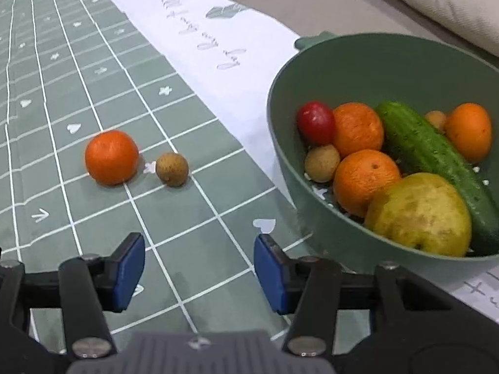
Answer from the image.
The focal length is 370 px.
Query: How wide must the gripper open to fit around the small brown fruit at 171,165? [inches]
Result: My estimate is 1.0 inches.
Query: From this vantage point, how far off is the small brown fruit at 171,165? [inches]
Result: It's about 10.4 inches away.
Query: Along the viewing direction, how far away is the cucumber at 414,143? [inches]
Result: Close to 8.7 inches.
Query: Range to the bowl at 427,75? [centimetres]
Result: Somewhere near 24.2 centimetres.
